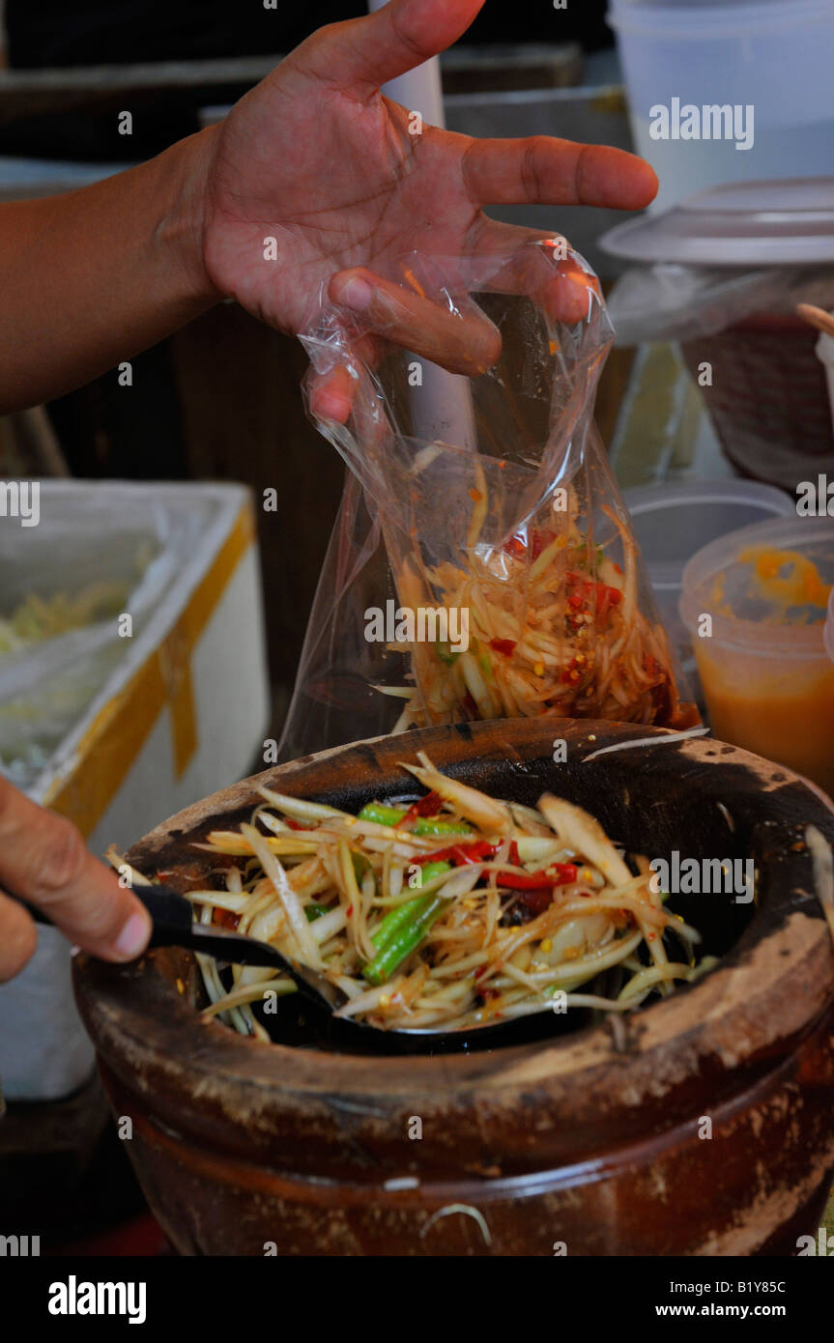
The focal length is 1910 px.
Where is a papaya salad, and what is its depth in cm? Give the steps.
Pixel: (442, 909)
Edge pixels: (188, 894), (696, 933)
Span in the image = sqrt((696 - 188)^2 + (933 - 894)^2) = 509 px
Physical span: about 16.7 cm
Depth = focal length * physical span / span in the image = 1910 * 16.7 / 509 = 62.7 cm
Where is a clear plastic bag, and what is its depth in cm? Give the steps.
Pixel: (478, 527)
Edge pixels: (466, 716), (503, 257)
Span in the image = sqrt((503 - 466)^2 + (716 - 257)^2) = 460 px
Physical span: about 17.4 cm
Depth = focal length * physical span / span in the image = 1910 * 17.4 / 460 = 72.2 cm
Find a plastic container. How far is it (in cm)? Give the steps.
Pixel: (689, 532)
Edge pixels: (654, 595), (731, 478)
Span in the image = sqrt((731 - 654)^2 + (595 - 478)^2) = 140 px
Physical span: about 6.9 cm
Depth = focal length * physical span / span in the image = 1910 * 6.9 / 140 = 94.1 cm
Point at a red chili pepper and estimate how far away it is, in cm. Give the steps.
Pixel: (461, 853)
Edge pixels: (414, 858), (500, 846)
Span in the image = sqrt((500 - 414)^2 + (858 - 846)^2) = 87 px
Physical span: about 2.9 cm
Depth = focal length * physical span / span in the image = 1910 * 2.9 / 87 = 63.7 cm
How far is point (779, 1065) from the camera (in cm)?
53.6
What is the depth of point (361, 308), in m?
0.717
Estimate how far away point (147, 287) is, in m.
0.825
